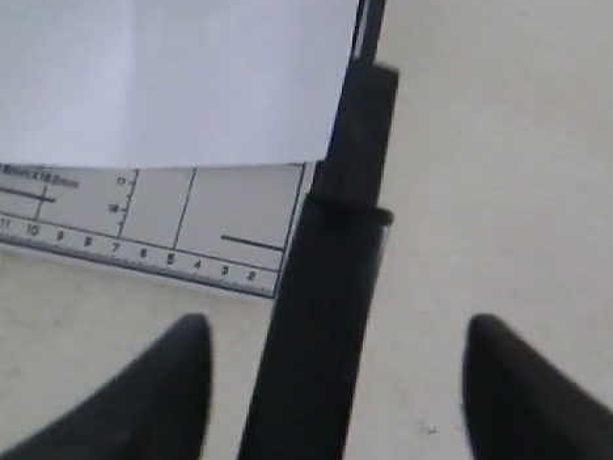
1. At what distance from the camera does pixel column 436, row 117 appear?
Approximately 288 millimetres.
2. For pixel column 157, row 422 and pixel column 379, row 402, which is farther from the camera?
That would be pixel column 379, row 402.
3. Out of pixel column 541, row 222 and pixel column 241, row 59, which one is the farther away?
Farther: pixel column 541, row 222
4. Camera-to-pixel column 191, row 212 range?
245 millimetres or so.
